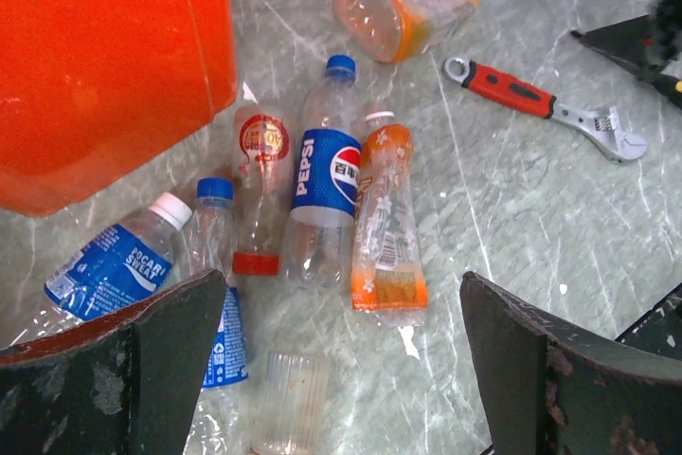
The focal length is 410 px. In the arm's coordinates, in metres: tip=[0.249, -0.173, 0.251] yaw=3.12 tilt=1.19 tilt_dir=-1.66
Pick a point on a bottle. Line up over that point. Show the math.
Bottle: pixel (318, 234)
Where the gripper would land: (305, 323)
Error right in the image ≈ 0.006 m
Error up in the image ≈ 0.069 m
Image right, in the arm's axes = (cos(yaw), sin(yaw)) = (cos(3.12), sin(3.12)) = (-1.000, 0.022)
Image up, in the arm's axes = (-sin(yaw), cos(yaw)) = (-0.022, -1.000)
Move = error right × image right + error up × image up = 0.006 × (-1.000, 0.022) + 0.069 × (-0.022, -1.000) = (-0.008, -0.069) m
New position = tip + move = (0.249, -0.173) + (-0.008, -0.069) = (0.241, -0.242) m
Distance to move = √((-0.008)² + (-0.069)²) = 0.069 m
Lined up before the move (within 0.02 m)? 0.069 ≥ 0.02, so no
